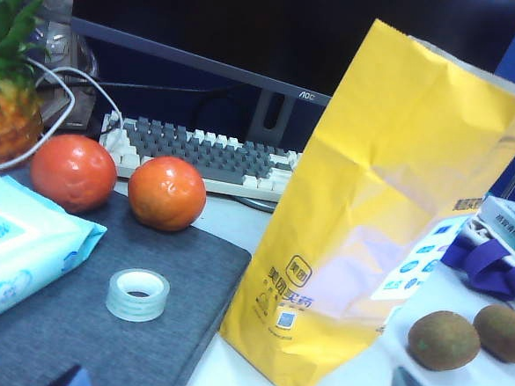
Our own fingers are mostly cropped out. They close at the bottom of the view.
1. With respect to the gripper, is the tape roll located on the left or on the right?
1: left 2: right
1: left
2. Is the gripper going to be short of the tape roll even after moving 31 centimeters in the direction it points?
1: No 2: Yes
1: No
